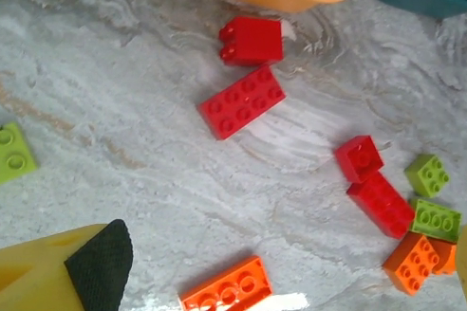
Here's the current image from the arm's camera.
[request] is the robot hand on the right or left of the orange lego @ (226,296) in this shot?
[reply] right
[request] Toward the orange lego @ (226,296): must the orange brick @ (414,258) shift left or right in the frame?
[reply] left
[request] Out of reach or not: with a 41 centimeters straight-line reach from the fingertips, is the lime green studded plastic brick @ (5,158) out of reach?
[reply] nope
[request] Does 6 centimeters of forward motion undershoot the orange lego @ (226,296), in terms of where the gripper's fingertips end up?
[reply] yep
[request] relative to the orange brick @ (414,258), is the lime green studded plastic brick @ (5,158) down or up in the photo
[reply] up
